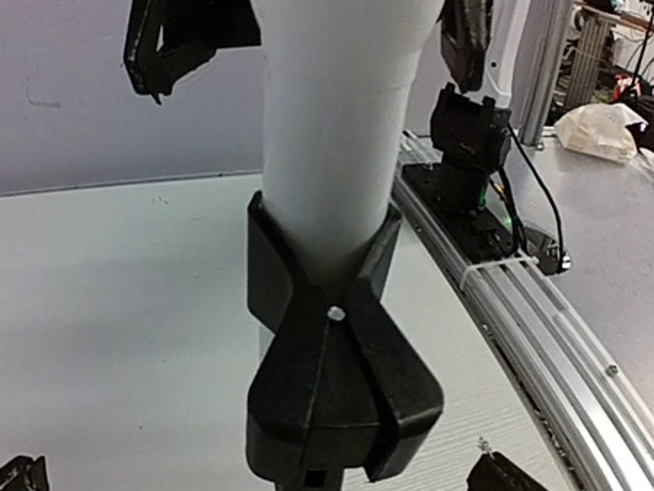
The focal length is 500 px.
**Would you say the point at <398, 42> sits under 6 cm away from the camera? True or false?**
false

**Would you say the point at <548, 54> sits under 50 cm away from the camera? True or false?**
false

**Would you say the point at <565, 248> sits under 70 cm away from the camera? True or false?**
true

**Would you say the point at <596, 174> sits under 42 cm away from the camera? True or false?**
false

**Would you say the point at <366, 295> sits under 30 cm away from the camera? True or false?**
true

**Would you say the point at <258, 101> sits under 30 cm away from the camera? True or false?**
false

